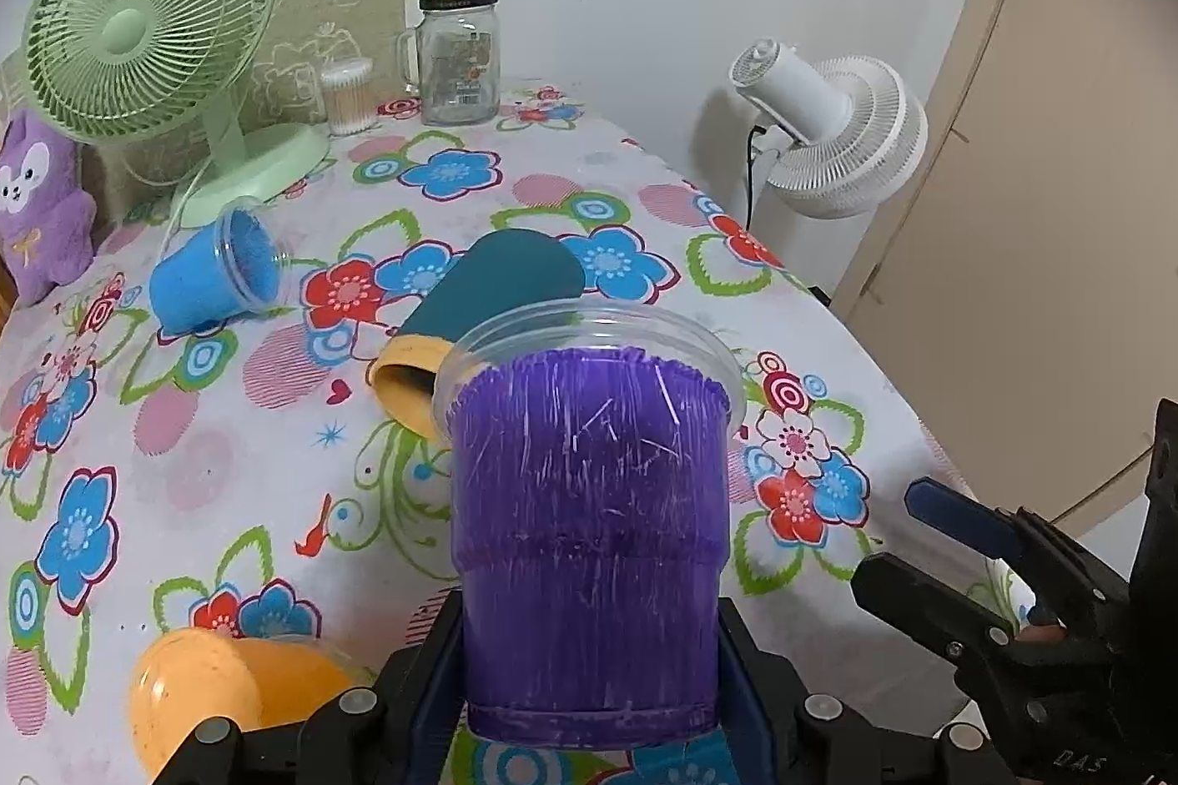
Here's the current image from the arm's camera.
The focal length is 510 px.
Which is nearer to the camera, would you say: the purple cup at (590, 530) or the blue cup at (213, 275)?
The purple cup is closer.

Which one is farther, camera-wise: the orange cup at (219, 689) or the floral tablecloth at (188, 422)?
I think the floral tablecloth.

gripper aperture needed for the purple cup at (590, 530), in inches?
I'd put it at 2.2 in.

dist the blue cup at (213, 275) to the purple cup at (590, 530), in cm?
They're about 27.8 cm apart.

